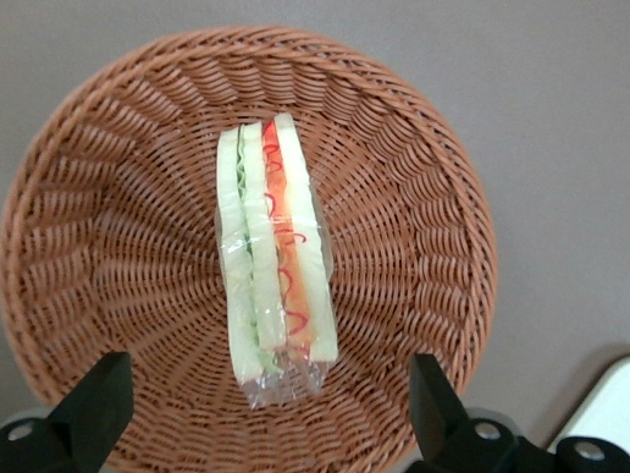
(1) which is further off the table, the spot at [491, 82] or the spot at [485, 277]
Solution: The spot at [485, 277].
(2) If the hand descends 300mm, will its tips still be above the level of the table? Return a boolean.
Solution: False.
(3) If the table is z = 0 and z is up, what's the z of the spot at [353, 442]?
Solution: Roughly 42mm.
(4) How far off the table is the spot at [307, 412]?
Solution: Roughly 16mm.
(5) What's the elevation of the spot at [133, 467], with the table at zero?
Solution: Roughly 53mm.
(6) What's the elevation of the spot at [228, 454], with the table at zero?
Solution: Roughly 33mm.
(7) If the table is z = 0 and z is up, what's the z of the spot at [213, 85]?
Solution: Roughly 30mm.
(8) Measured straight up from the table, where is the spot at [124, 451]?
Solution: Roughly 48mm.
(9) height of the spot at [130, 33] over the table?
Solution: Roughly 0mm.
